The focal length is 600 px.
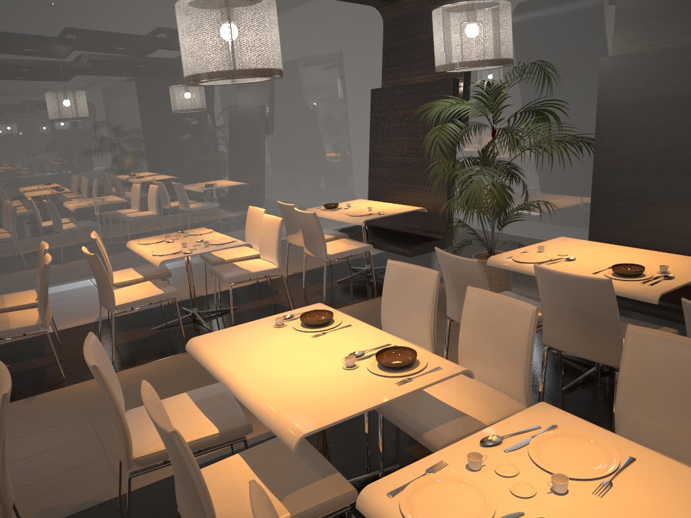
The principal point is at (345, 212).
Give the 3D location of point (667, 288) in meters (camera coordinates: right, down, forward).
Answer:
(1.62, 0.38, 3.00)

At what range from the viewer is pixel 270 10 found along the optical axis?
3643 millimetres

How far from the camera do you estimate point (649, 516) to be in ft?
4.67

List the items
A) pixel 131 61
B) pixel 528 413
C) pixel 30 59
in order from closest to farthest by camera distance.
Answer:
1. pixel 528 413
2. pixel 30 59
3. pixel 131 61

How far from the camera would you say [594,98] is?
609cm

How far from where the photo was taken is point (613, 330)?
285 cm

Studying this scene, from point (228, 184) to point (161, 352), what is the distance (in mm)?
3479

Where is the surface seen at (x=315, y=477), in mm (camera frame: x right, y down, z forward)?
(-107, 942, 2118)

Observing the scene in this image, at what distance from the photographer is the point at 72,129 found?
680 cm

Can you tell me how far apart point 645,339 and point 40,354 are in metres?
4.56

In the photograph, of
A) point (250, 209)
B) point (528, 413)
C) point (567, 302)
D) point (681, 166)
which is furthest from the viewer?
point (250, 209)

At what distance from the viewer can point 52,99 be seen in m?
6.66

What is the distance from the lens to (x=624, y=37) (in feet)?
14.7

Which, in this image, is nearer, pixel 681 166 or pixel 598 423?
pixel 598 423

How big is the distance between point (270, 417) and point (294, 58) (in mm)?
6734

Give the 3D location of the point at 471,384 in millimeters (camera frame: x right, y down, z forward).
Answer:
(576, 788, 2733)

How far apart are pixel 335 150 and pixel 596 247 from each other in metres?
5.22

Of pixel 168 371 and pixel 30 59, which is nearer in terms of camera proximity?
pixel 168 371

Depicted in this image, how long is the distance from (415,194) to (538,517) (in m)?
5.01

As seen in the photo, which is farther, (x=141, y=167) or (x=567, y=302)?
(x=141, y=167)

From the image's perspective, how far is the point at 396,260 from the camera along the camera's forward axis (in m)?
6.90

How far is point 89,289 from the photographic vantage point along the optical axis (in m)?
6.80

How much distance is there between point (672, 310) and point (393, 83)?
4.09 m
